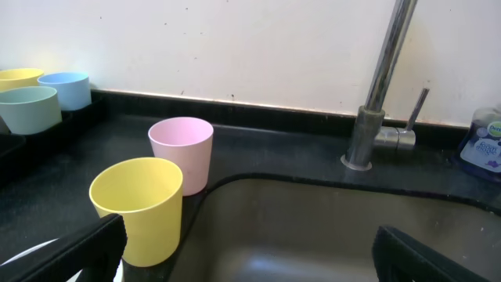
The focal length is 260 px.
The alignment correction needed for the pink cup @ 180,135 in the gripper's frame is 4 in left and 3 in down.
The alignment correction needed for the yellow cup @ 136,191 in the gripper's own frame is 5 in left and 4 in down.
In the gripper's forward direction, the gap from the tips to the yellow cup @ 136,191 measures 5 in.
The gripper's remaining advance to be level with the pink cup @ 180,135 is 9 in.
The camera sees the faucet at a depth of 15 in.
